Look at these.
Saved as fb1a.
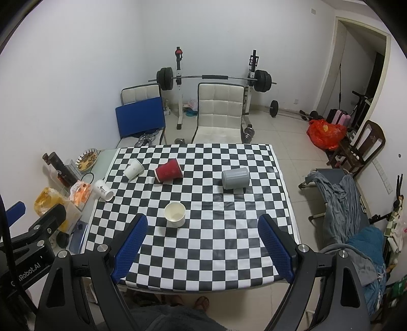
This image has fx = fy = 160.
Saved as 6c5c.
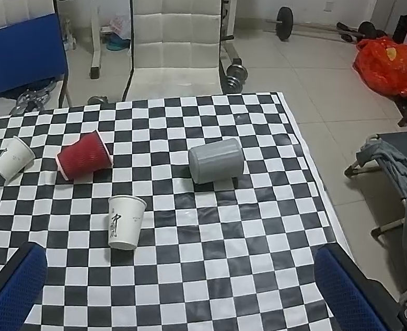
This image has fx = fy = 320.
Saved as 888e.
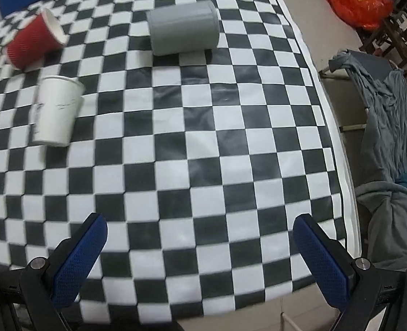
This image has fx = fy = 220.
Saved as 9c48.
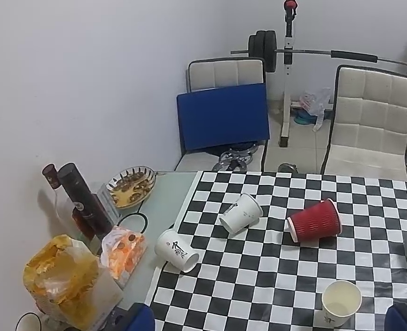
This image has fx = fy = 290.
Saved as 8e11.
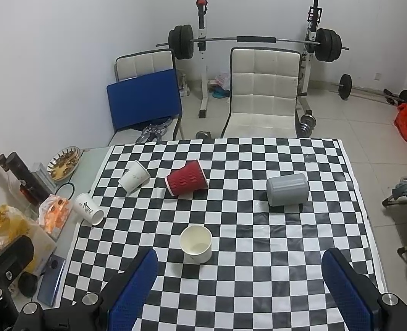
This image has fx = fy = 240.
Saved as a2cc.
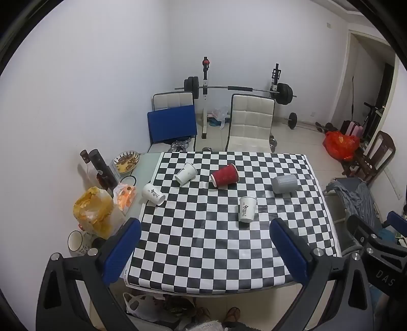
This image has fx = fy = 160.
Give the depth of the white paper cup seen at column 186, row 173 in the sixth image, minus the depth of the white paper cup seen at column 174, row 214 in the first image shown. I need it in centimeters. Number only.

18.3

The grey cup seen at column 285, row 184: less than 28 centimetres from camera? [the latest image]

no

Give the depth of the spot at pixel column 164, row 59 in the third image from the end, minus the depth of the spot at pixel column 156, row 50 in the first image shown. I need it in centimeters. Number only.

-37.6

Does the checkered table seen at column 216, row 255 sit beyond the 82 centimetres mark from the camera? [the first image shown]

no

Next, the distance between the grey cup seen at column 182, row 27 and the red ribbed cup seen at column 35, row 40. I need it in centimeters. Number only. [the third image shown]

26.7

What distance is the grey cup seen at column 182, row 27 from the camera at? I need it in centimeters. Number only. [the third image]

28.0

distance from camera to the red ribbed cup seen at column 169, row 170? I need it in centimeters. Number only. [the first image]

65.8

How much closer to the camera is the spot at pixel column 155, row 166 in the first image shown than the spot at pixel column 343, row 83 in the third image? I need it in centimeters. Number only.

54.3

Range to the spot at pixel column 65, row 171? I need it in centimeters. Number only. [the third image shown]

28.4

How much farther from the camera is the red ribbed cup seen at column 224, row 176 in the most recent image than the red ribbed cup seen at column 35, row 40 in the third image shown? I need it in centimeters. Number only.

42.5

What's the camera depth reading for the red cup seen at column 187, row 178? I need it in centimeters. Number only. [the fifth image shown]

66.8

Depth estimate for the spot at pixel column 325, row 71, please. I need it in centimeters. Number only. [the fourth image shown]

222.4

